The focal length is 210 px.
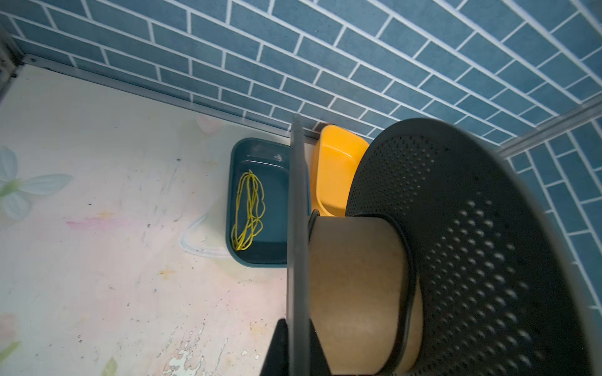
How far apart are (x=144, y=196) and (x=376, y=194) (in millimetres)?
405

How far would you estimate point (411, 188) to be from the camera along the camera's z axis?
121 millimetres

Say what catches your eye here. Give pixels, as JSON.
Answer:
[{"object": "reel", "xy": [358, 293]}]

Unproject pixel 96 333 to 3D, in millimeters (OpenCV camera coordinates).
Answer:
(-283, 171, 302)

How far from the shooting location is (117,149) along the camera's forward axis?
39.4cm

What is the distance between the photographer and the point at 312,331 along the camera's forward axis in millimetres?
71

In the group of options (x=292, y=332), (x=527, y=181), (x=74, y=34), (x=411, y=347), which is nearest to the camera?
(x=292, y=332)

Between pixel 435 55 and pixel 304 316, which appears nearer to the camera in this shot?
pixel 304 316

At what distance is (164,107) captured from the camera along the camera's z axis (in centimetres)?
45.6

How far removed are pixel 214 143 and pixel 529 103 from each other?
75.8 centimetres

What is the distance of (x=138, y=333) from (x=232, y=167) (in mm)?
285

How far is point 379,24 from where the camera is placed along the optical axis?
0.364 meters

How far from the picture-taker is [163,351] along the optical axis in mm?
324

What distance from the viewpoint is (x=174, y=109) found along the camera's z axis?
18.28 inches

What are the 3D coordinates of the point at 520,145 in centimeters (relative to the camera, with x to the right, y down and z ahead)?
(67.3, -16.6, 62.3)

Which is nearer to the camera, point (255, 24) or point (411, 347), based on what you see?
point (411, 347)

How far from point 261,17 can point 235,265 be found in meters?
0.410

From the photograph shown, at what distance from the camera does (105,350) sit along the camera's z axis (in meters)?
0.301
